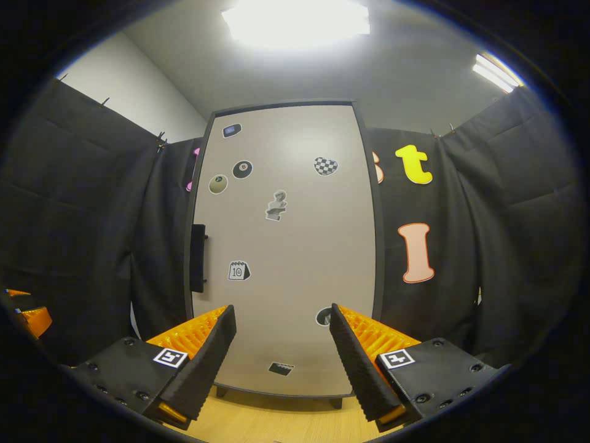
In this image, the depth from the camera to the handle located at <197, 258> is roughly 13 in.
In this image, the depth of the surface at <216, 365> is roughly 3 in.
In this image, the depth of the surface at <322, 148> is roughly 15 in.
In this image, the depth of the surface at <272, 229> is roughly 14 in.
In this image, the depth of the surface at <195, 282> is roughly 13 in.
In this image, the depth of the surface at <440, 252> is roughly 28 in.
